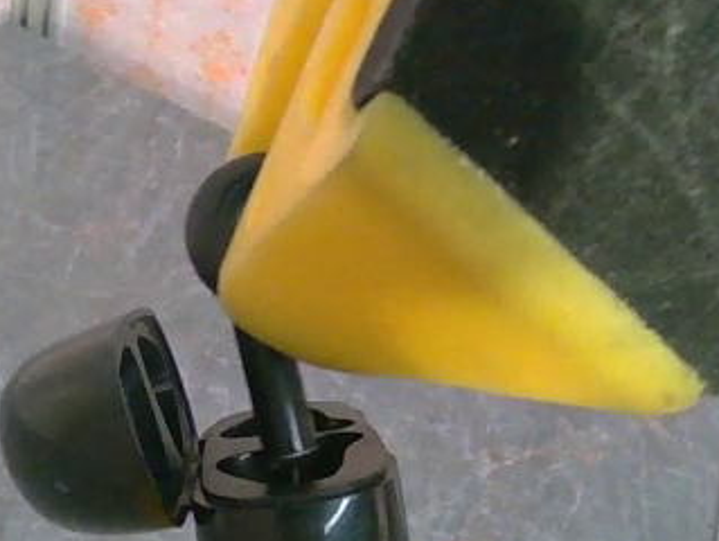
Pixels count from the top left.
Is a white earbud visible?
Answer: no
Where along the depth axis is the black charging case near (x=303, y=535), counting from the camera (cm)?
Answer: 7.9
